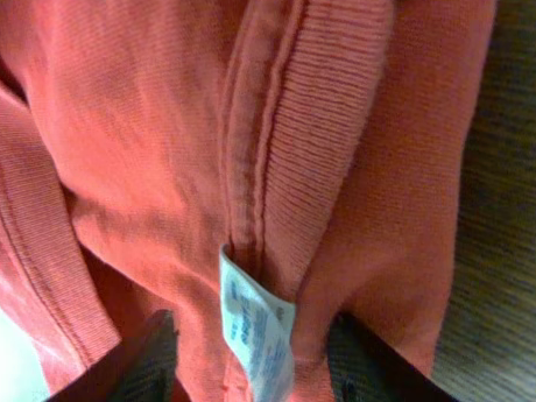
Looking at this frame, should the TCP go left to align with the shirt seen at (139, 157)? Return a boolean.
Answer:
True
The shirt seen at (139, 157) — how far ahead of the fingertips along the approach axis? No need to be exact. Use a full sentence.
Answer:
Moving straight along its axis, the tool tip reaches the level of the shirt seen at (139, 157) after 2cm.
which way in the cam pic up or down so the jaws face the shirt seen at (139, 157)
Use a full sentence.
Answer:
In the gripper's camera frame, the direction toward the shirt seen at (139, 157) is up.
